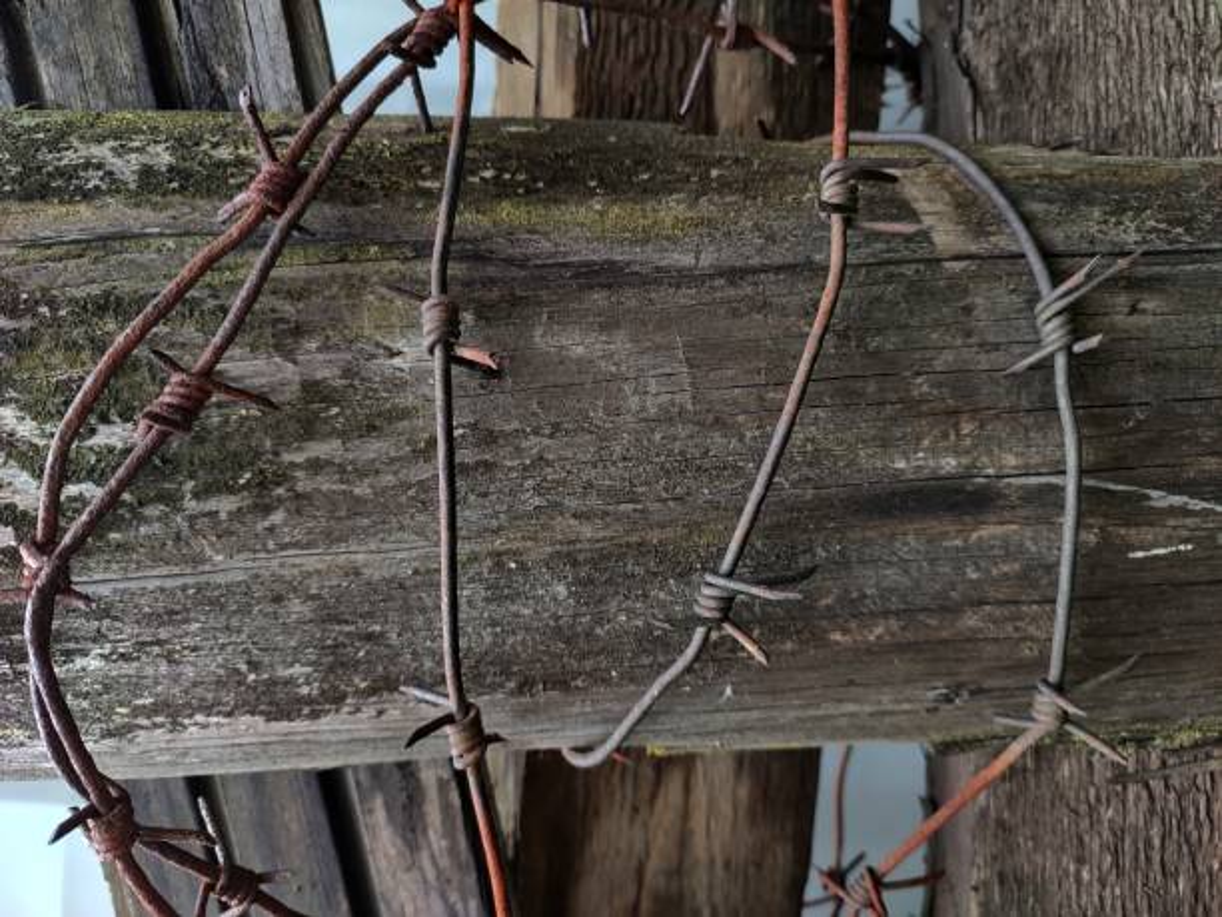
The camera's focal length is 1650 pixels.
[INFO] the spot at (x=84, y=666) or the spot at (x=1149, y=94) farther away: the spot at (x=1149, y=94)
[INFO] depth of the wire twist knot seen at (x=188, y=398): 13.5 inches
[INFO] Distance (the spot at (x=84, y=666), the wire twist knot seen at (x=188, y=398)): 3.3 inches
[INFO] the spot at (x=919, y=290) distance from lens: 15.4 inches
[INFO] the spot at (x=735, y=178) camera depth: 15.9 inches
